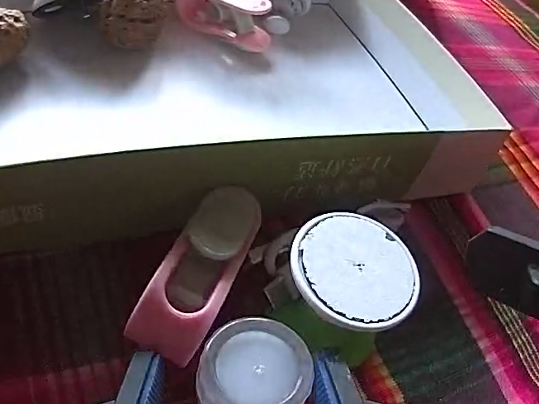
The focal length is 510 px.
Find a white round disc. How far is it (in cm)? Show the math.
Location: (357, 271)
Edges: (292, 242), (416, 304)
Size in pixels = sqrt((416 - 292)**2 + (304 - 242)**2) = 139 px
Physical size ~ 3.4 cm
Depth = focal length * physical size / size in pixels = 510 * 3.4 / 139 = 12.5 cm
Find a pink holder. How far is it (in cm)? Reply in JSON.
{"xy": [192, 287], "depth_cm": 12.3}
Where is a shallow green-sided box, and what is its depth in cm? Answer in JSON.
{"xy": [106, 201], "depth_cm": 13.2}
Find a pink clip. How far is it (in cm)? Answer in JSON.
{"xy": [225, 15], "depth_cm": 20.9}
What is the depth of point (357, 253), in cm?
12.4
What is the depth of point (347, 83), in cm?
22.1
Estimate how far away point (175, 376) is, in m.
0.129
